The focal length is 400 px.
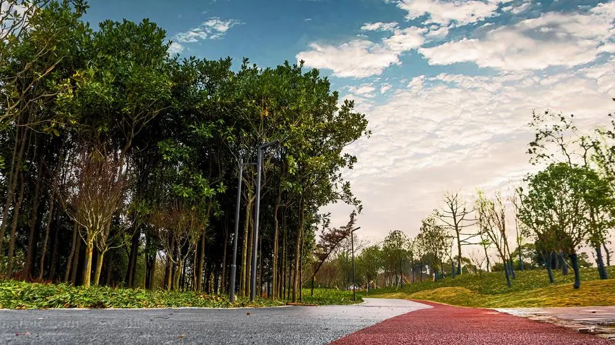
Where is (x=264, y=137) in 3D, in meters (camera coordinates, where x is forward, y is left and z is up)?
(18.79, 2.05, 1.69)

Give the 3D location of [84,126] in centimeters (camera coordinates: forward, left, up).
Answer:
(1606, 919, 188)

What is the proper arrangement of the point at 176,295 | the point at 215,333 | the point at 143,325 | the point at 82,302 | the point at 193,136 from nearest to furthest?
1. the point at 215,333
2. the point at 143,325
3. the point at 82,302
4. the point at 176,295
5. the point at 193,136

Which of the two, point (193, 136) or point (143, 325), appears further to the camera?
point (193, 136)

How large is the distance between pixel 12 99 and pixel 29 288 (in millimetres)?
8519

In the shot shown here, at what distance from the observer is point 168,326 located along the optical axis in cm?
477

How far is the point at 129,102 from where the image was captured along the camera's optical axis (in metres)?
15.9

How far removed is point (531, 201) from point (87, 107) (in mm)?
29904

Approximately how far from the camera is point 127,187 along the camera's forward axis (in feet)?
53.9

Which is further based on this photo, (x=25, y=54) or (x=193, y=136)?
(x=193, y=136)

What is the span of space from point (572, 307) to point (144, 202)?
706 inches

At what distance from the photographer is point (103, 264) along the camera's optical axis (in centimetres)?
2467

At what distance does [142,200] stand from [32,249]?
5.15 meters

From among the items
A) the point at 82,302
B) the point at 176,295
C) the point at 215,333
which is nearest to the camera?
the point at 215,333

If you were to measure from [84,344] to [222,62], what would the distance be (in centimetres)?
1794

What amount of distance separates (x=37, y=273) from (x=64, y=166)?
6.96 metres

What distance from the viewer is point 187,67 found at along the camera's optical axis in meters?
18.8

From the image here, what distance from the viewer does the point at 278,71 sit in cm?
2014

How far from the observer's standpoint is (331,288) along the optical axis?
55.3m

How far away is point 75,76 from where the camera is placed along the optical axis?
12.3 metres

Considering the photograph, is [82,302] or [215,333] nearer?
[215,333]

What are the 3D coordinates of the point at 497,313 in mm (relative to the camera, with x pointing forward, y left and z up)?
(11839, -5576, -4142)

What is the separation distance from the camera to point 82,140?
16361 millimetres
